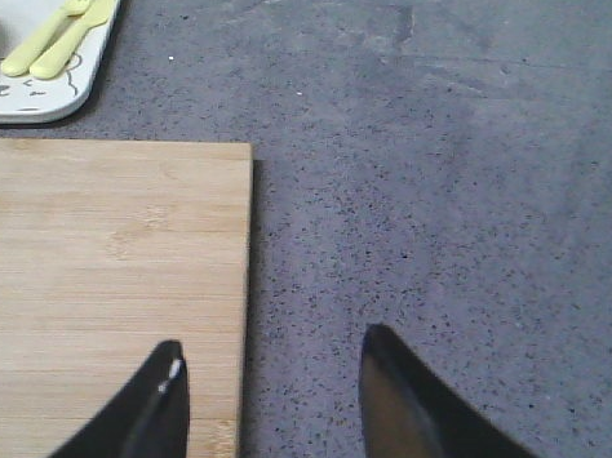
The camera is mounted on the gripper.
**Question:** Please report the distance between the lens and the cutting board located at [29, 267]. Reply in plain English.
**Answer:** In camera coordinates, the cutting board has a depth of 32.7 cm.

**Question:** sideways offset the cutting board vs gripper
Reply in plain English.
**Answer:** Measured left/right from the fingertips, the cutting board sits 12.6 cm to the left.

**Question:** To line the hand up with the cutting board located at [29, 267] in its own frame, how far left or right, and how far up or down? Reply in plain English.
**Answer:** Aligning the claw with the cutting board located at [29, 267] in the gripper frame takes 12.6 cm to the left and 7.3 cm down.

